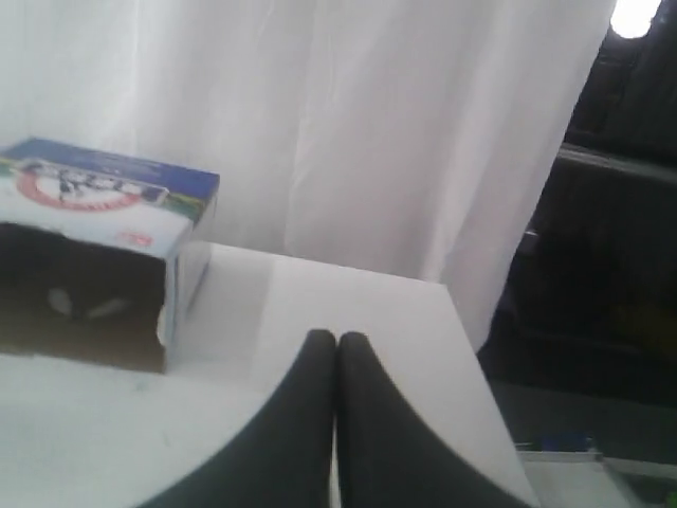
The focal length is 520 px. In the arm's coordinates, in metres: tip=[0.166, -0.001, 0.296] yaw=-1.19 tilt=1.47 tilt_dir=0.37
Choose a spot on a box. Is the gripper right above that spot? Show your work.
Box: at (107, 251)
Spot straight below the gripper: below the picture
Offset right in the picture: about -0.178 m
Offset up in the picture: about 0.321 m
Picture right, in the arm's axes = (cos(yaw), sin(yaw)) = (cos(-1.19), sin(-1.19)) = (0.372, -0.928)
Picture up, in the arm's axes = (-sin(yaw), cos(yaw)) = (0.928, 0.372)
Move = offset right * picture right + offset up * picture up = -0.178 * (0.372, -0.928) + 0.321 * (0.928, 0.372) = (0.232, 0.285) m
Goal = tip + move = (0.166, -0.001) + (0.232, 0.285) = (0.398, 0.284) m
Distance to move = sqrt(0.232^2 + 0.285^2) = 0.367 m
Lined up (within 0.02 m)? 0.367 >= 0.02, so no
